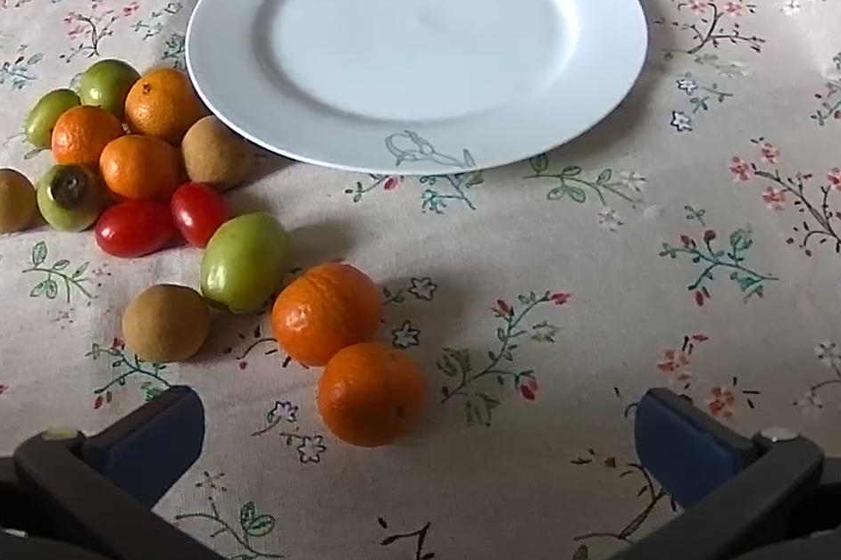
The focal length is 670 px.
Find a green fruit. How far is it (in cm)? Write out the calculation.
Location: (241, 263)
Edge pixels: (222, 305), (269, 215)
Size in pixels = √((269 - 222)² + (305 - 215)²) = 102 px
True size ≈ 3.4 cm
Distance = focal length × true size / size in pixels = 670 × 3.4 / 102 = 22.3 cm
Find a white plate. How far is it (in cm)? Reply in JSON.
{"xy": [400, 38], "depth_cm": 28.9}
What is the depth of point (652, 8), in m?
0.304
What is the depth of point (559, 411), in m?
0.194
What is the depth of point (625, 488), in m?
0.178
